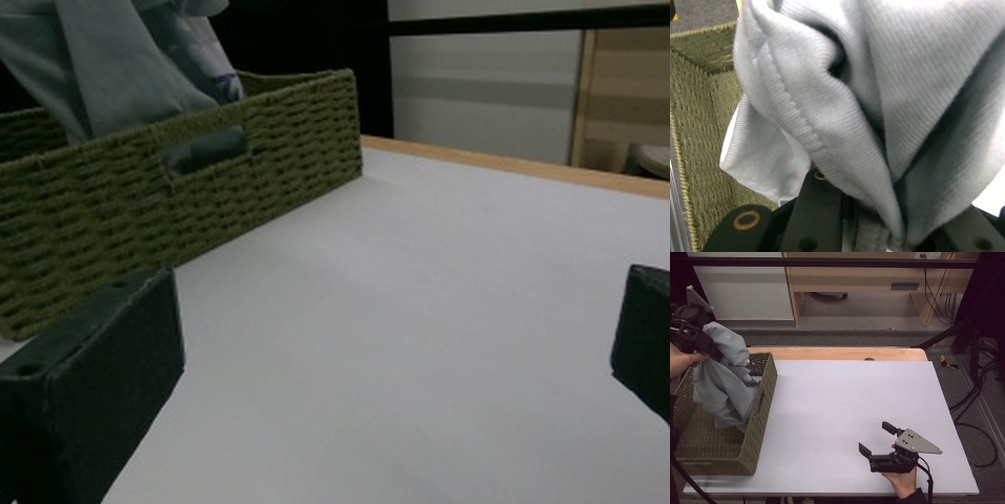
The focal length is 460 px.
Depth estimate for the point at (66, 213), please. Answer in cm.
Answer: About 33.4 cm
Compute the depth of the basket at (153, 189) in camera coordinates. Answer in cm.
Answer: About 37.4 cm
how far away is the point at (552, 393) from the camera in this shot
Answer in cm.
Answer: About 23.0 cm
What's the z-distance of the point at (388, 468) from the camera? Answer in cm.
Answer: About 20.8 cm
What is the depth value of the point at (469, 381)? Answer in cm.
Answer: About 24.6 cm
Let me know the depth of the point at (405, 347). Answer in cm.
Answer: About 27.6 cm
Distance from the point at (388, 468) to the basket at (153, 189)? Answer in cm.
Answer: About 28.1 cm
